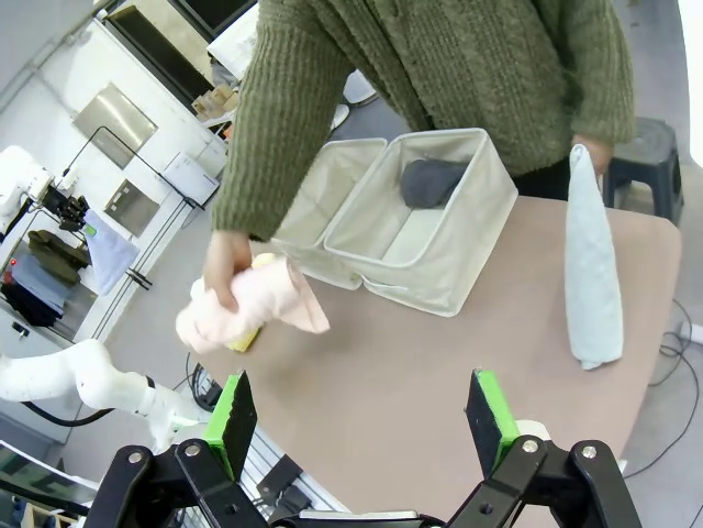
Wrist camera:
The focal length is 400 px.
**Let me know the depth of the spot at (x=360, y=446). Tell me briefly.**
The camera is 579 mm from the spot at (x=360, y=446).

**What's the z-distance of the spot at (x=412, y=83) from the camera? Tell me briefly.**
Around 624 mm.

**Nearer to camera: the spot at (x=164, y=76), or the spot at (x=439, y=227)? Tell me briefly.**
The spot at (x=439, y=227), I think.

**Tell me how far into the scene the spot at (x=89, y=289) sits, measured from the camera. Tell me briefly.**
Close to 3736 mm.

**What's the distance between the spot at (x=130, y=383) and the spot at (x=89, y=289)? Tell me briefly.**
Best guess: 3666 mm.

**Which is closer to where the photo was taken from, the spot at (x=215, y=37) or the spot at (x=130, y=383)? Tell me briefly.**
The spot at (x=130, y=383) is nearer the lens.

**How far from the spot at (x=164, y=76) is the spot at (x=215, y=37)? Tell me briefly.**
Best guess: 1473 mm.

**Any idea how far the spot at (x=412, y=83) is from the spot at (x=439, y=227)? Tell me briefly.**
I get 274 mm.

